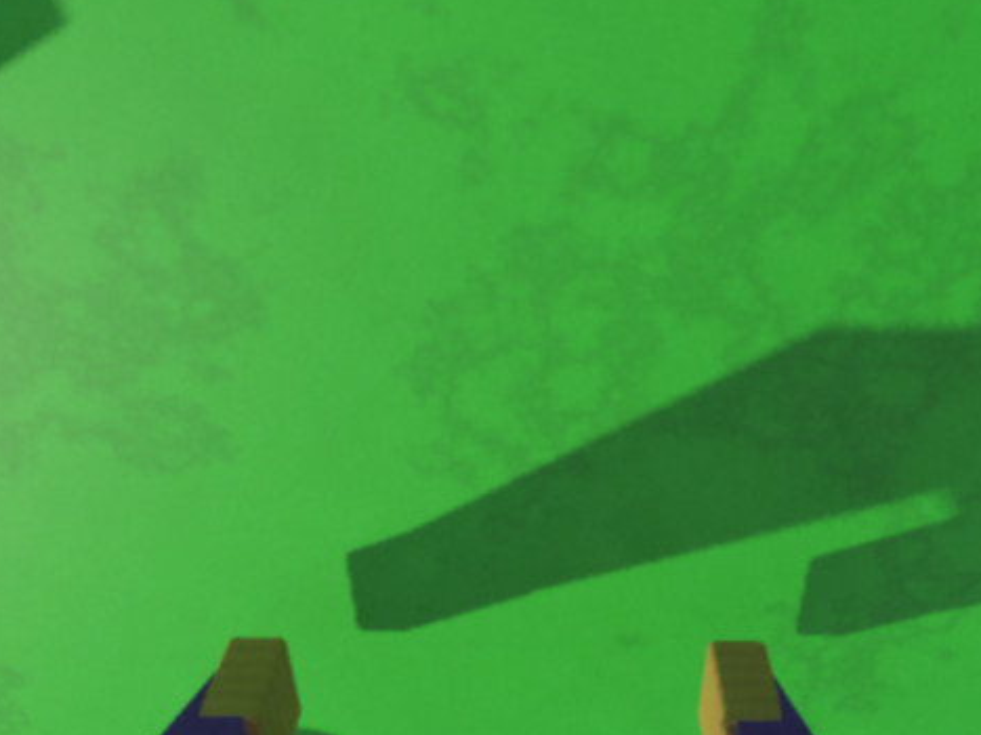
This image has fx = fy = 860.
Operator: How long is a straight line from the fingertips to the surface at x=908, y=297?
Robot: ~8.6 centimeters
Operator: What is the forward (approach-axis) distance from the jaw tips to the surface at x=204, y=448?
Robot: ~1.2 centimeters
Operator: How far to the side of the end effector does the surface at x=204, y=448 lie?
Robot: 4.5 centimeters to the left
